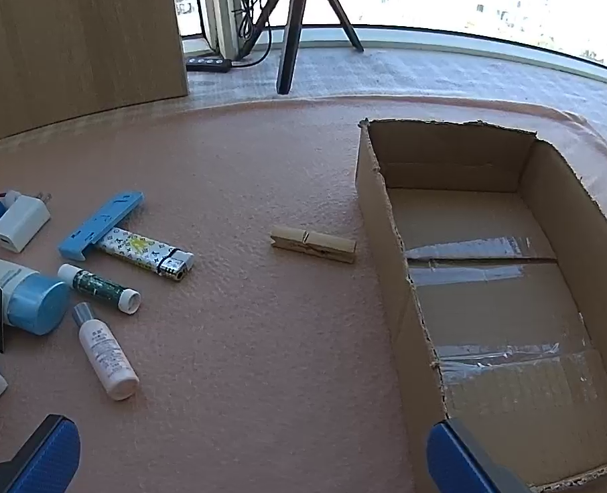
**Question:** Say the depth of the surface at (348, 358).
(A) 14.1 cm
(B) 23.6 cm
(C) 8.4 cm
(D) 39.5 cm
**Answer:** (B)

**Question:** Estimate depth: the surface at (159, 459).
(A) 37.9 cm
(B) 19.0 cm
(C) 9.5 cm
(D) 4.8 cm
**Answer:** (B)

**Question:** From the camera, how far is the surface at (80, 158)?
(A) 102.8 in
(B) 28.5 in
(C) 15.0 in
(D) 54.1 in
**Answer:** (C)

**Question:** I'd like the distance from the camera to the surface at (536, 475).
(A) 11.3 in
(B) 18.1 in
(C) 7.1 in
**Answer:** (C)

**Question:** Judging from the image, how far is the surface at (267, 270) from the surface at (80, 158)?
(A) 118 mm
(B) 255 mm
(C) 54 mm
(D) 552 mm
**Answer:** (B)

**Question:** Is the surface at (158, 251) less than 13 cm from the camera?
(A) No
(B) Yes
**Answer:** (A)

